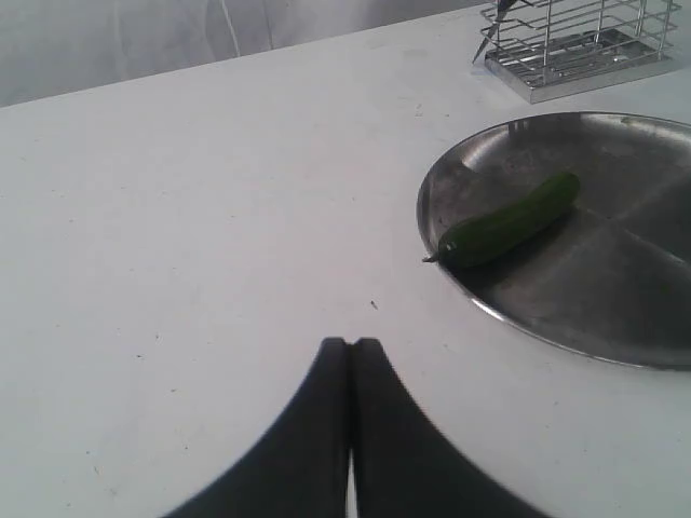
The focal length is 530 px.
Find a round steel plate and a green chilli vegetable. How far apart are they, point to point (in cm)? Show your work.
Round steel plate: pixel (606, 290), depth ≈ 30.8 cm
Green chilli vegetable: pixel (507, 222), depth ≈ 32.9 cm
Gap across the image ≈ 6.3 cm
Depth gap = 32.9 − 30.8 = 2.1 cm
Straight-line distance = √(gap across the image² + depth gap²) = √(6.3² + 2.1²) = 6.6 cm
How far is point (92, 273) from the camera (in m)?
0.36
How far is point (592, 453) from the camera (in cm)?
23.0
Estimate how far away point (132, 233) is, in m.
0.40
